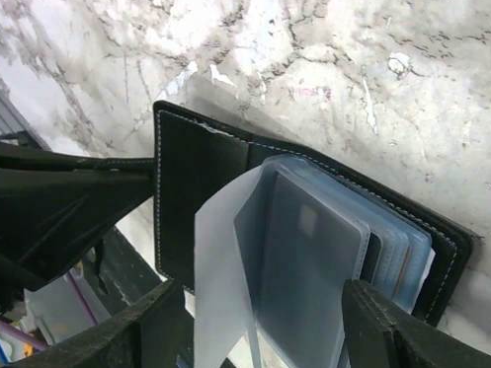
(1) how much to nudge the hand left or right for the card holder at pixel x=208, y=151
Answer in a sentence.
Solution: The side offset from the fingertips to the card holder at pixel x=208, y=151 works out to 26 mm left.
